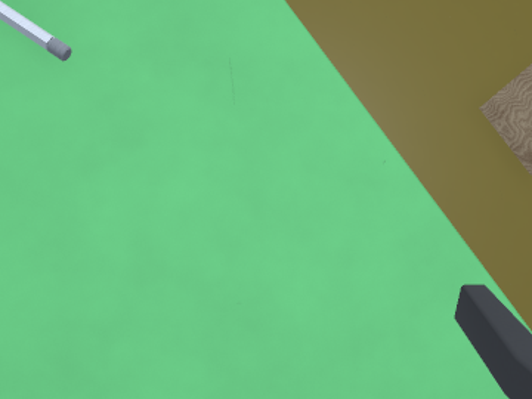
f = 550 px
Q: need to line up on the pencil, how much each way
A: 0.13 meters left and 0.03 meters up
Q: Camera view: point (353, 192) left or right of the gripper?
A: right
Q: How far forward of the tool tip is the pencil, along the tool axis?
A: 0.28 meters
